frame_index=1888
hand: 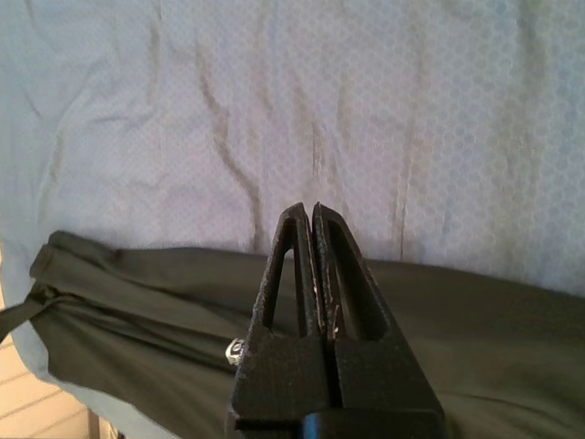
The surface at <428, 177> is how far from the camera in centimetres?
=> approximately 26.6cm
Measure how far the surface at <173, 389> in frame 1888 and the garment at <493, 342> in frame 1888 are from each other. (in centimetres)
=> approximately 28.7cm
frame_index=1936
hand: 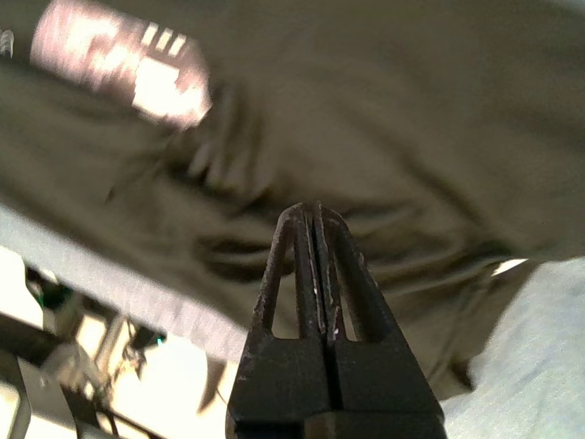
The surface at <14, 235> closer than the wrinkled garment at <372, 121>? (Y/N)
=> N
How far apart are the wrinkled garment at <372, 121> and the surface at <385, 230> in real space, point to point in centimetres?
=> approximately 5.8cm
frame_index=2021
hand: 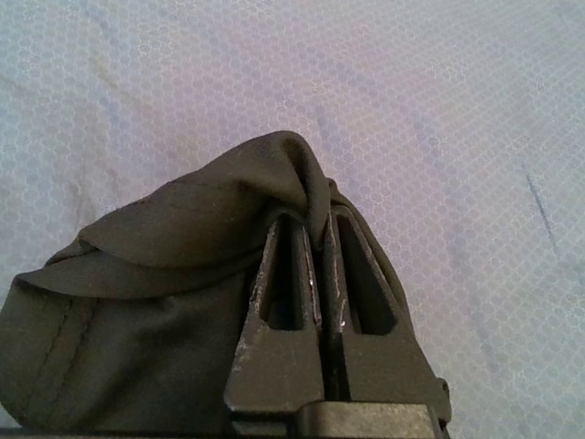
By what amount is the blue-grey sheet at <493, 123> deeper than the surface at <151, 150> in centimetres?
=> approximately 7.3cm
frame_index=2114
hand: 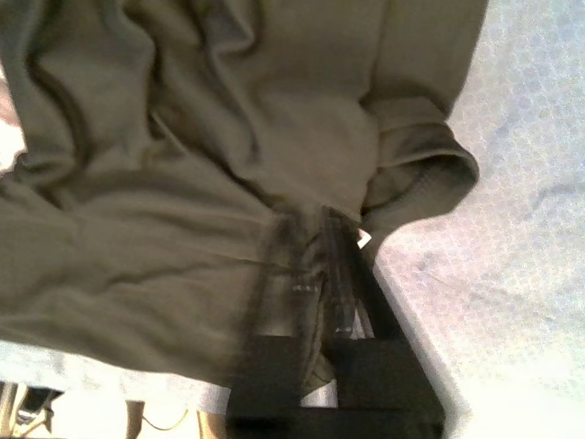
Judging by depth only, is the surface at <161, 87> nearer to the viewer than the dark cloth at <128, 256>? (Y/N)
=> Y
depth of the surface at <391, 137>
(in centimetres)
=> approximately 17.3cm
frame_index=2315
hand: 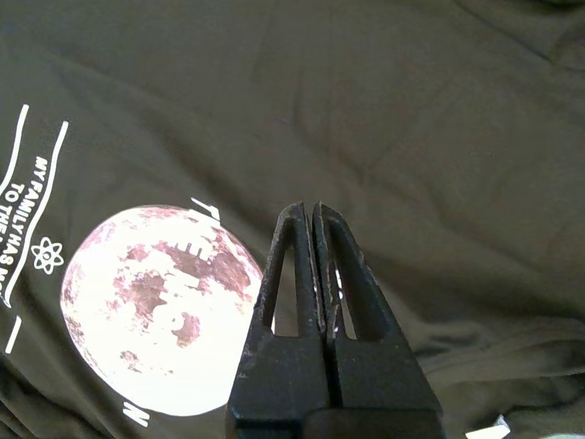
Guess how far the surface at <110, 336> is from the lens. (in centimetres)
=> approximately 25.3cm
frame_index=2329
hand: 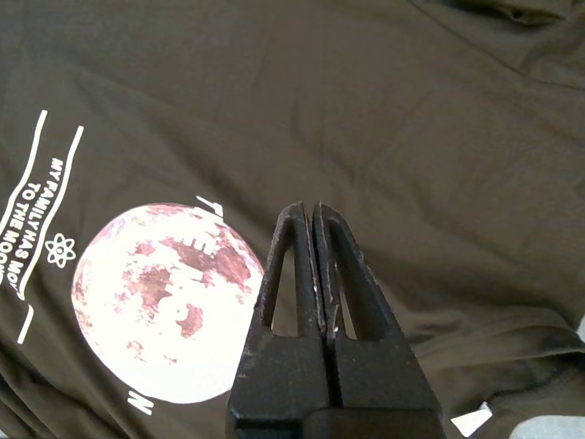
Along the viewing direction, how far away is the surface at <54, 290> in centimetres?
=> approximately 26.9cm
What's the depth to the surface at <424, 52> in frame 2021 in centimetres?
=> approximately 32.9cm
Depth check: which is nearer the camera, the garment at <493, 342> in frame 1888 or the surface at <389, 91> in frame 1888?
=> the garment at <493, 342> in frame 1888
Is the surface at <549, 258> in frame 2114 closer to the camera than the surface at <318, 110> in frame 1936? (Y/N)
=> N
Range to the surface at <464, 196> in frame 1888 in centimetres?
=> approximately 25.5cm
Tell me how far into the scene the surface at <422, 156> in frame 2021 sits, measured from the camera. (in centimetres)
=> approximately 28.0cm
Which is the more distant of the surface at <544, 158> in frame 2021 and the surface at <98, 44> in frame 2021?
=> the surface at <544, 158> in frame 2021
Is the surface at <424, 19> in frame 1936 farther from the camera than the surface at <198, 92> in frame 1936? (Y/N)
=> N
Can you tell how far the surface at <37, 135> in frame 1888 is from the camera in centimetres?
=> approximately 52.2cm
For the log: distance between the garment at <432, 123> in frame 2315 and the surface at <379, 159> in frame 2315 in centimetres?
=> approximately 3.5cm
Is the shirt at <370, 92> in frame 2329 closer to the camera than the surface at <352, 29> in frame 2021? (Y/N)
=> Y
